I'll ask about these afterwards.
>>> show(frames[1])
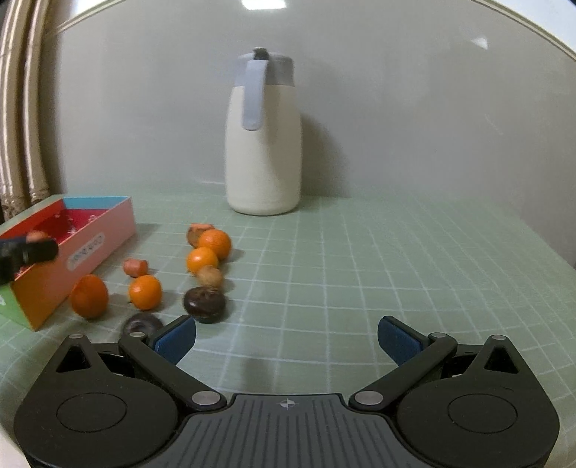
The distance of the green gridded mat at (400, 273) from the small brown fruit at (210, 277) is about 20.9 cm.
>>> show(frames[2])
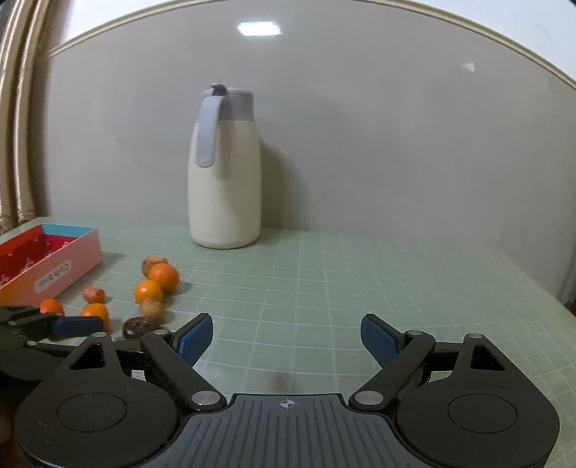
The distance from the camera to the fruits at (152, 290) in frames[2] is 27.2 cm.
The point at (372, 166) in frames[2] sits 53.7 cm from the camera.
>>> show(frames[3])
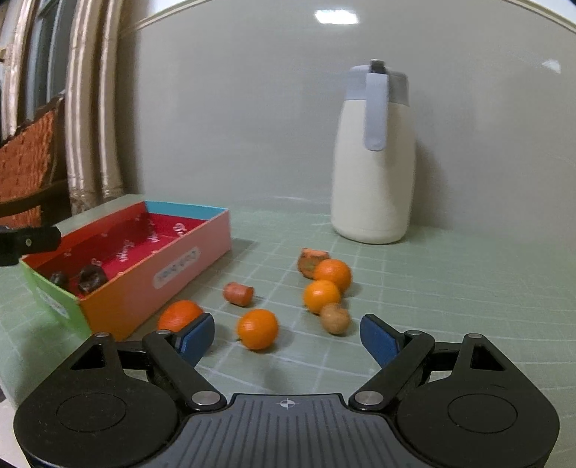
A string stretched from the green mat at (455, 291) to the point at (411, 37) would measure 46.1 cm.
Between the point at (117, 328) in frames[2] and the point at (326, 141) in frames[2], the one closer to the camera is the point at (117, 328) in frames[2].
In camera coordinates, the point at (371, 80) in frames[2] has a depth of 48.4 cm.
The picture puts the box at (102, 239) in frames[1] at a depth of 29.7 cm.
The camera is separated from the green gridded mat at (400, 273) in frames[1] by 30.2 cm.
